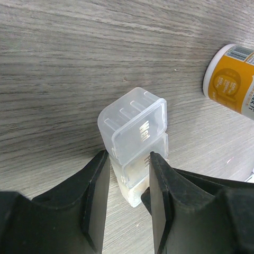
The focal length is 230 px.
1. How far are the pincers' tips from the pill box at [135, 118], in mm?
~39mm
